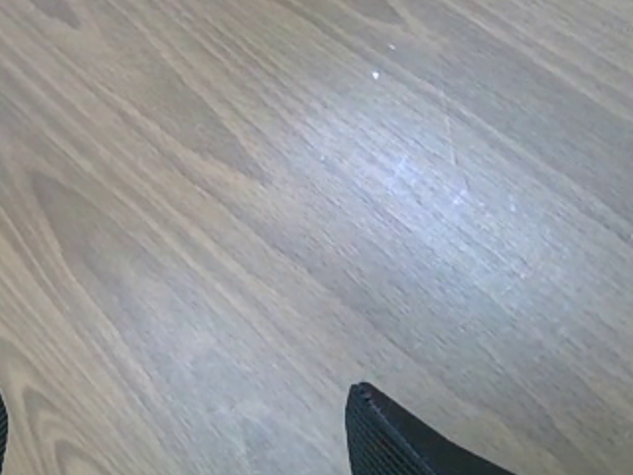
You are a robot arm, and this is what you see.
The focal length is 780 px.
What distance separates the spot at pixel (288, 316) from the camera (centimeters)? About 27.4 cm
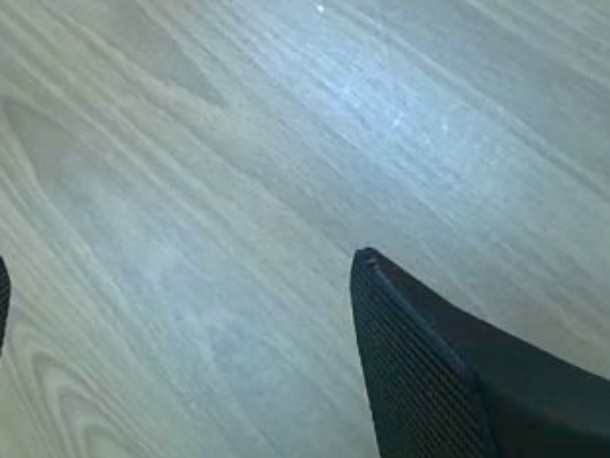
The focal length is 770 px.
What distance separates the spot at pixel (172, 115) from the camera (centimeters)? About 31.5 cm
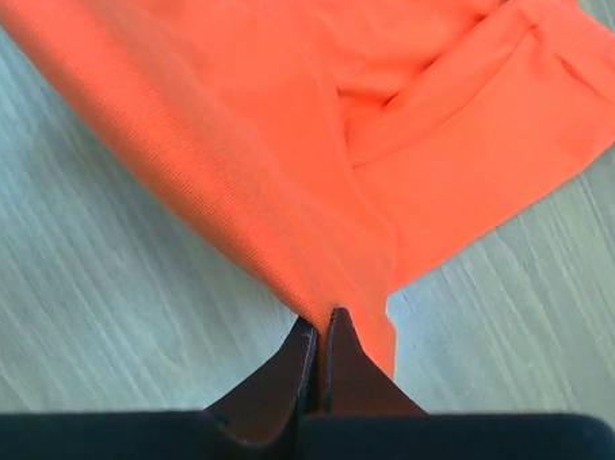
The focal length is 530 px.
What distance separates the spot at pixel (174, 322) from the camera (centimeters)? About 29.9 cm
